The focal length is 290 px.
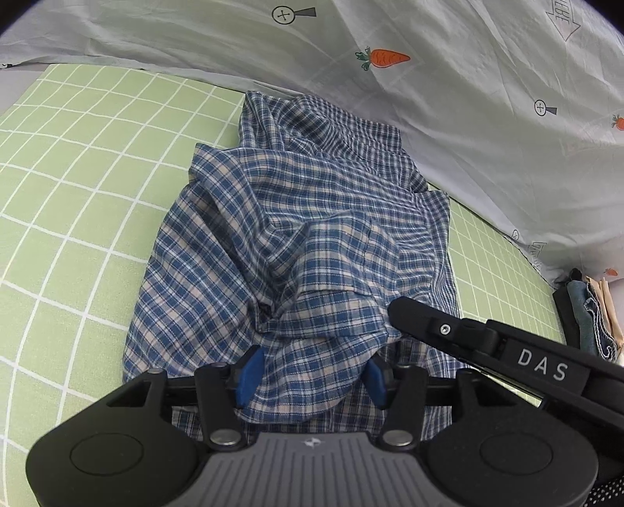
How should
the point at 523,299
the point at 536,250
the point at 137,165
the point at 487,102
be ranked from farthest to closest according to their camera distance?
the point at 536,250
the point at 523,299
the point at 487,102
the point at 137,165

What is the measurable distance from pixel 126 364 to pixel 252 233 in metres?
0.10

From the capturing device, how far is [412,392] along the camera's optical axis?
0.08 metres

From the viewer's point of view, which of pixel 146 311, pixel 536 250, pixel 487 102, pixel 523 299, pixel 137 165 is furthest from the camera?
pixel 536 250

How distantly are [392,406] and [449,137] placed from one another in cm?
45.0

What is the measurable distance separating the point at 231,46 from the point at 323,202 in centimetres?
25.6

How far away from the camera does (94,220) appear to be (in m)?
0.16

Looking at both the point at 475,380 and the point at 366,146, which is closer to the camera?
the point at 475,380

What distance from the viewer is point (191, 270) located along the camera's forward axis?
14.7 centimetres

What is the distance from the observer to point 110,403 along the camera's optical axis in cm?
6.6

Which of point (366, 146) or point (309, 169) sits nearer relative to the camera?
point (309, 169)

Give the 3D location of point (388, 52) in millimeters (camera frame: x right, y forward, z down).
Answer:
(98, 275, -291)

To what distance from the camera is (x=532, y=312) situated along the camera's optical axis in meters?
0.43

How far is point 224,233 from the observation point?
15.7 centimetres

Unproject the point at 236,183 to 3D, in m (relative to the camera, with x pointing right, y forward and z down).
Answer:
(-0.042, 0.152, -0.055)

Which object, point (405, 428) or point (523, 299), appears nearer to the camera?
point (405, 428)

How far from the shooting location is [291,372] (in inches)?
5.17

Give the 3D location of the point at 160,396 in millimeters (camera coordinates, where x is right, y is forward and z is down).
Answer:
(-45, 74, 34)

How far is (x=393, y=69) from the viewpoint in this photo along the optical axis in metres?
0.30

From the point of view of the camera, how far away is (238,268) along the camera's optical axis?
0.16m

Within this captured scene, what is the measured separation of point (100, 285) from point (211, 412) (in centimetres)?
13.2

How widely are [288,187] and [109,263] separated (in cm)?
13.9

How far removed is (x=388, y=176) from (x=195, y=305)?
281 millimetres
